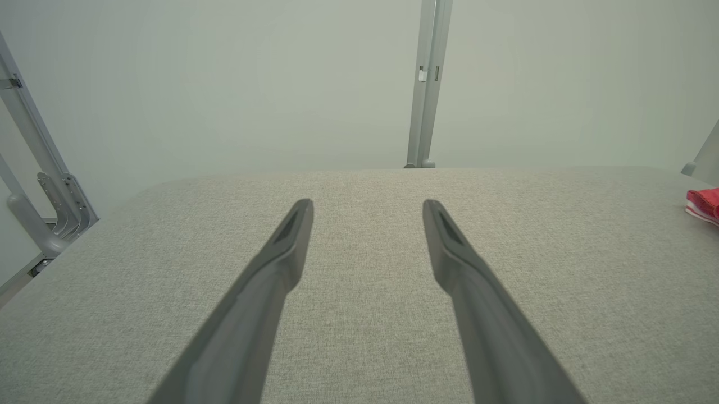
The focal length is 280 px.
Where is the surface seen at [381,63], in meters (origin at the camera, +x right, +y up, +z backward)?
(0.052, 0.315, -0.675)

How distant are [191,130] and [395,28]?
0.58 metres

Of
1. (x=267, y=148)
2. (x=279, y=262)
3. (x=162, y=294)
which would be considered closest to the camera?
(x=279, y=262)

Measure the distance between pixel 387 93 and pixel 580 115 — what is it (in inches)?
22.74

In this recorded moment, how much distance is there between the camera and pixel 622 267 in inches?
11.02

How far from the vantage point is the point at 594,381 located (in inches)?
7.56

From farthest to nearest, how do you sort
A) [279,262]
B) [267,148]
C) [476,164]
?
1. [476,164]
2. [267,148]
3. [279,262]

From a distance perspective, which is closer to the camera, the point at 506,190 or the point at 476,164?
the point at 506,190

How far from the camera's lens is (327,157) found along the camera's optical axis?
31.00 inches

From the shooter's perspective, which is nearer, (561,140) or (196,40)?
(196,40)

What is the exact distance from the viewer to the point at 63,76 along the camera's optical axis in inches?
24.62

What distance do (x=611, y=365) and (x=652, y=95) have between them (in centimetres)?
97.0

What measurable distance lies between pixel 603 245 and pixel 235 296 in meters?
0.39

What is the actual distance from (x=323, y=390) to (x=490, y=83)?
2.553ft

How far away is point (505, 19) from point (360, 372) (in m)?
0.79

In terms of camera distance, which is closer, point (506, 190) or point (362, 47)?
point (506, 190)

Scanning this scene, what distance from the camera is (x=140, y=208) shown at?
38.8cm

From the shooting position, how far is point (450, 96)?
2.416ft

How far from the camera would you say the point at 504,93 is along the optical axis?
742 millimetres

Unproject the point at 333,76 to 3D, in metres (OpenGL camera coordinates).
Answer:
(-0.067, 0.285, -0.681)

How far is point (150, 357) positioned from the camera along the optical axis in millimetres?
204

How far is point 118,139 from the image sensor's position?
715 millimetres

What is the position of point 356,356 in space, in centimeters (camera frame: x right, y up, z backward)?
(-0.3, -12.6, -20.8)
